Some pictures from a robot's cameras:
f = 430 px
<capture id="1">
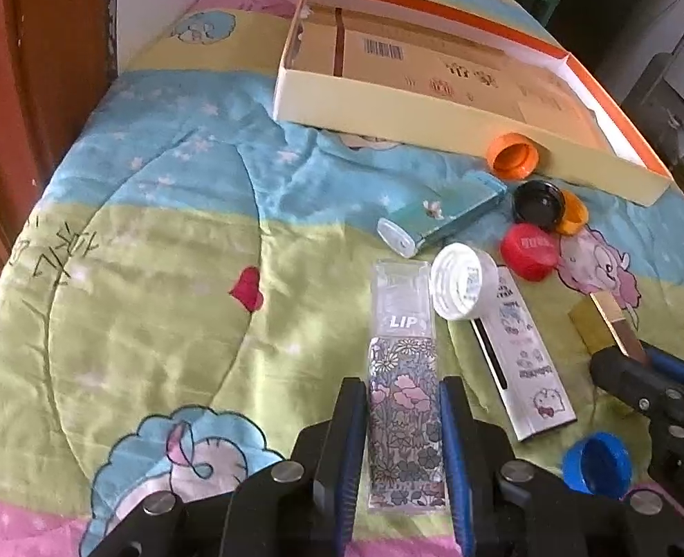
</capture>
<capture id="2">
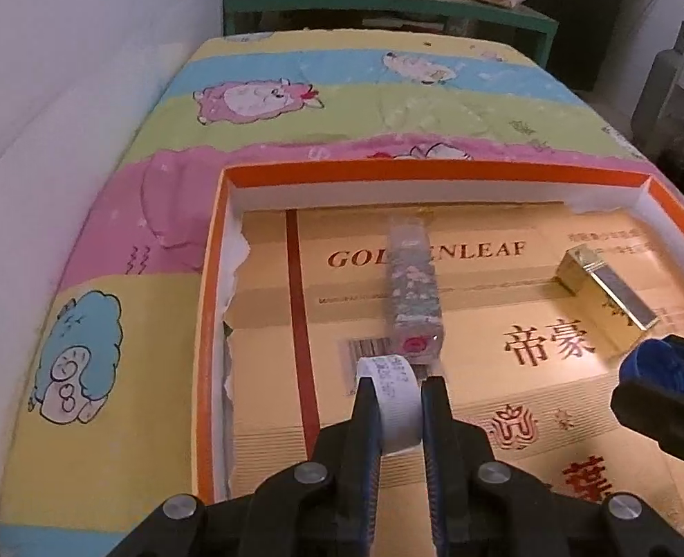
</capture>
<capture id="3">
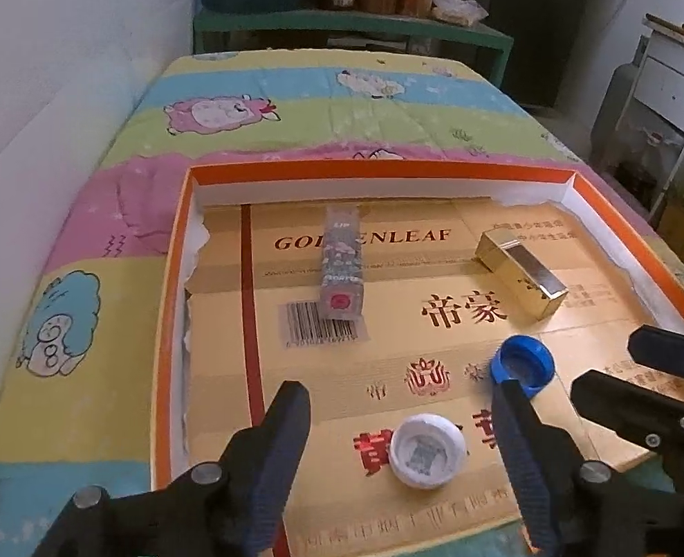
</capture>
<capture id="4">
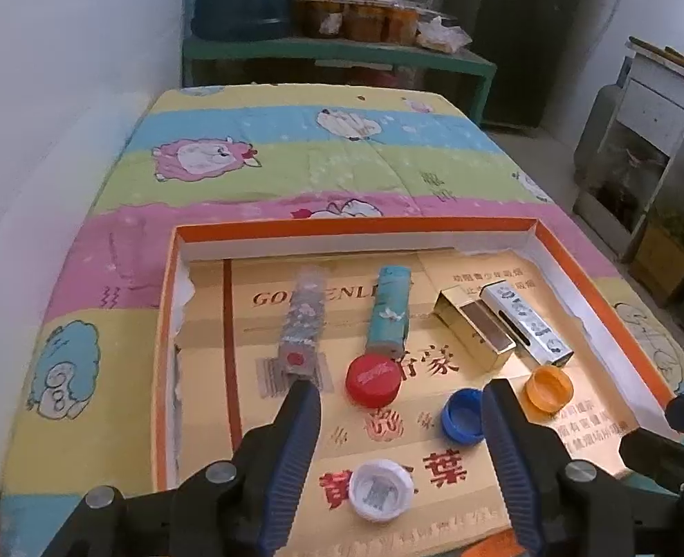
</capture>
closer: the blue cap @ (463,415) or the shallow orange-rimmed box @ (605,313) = the blue cap
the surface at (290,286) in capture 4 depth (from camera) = 11.5 inches
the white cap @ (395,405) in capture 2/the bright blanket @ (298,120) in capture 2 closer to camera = the white cap
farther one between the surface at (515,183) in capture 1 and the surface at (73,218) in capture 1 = the surface at (515,183) in capture 1
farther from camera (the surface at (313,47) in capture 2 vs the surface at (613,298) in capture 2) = the surface at (313,47) in capture 2
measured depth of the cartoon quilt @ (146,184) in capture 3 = 11.5 inches
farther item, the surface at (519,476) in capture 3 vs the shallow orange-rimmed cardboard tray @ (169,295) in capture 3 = the shallow orange-rimmed cardboard tray @ (169,295) in capture 3
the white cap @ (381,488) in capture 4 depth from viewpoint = 7.3 inches
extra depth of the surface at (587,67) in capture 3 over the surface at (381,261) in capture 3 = 62.2 inches
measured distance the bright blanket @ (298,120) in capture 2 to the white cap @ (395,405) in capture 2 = 11.0 inches
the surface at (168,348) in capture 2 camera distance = 7.0 inches
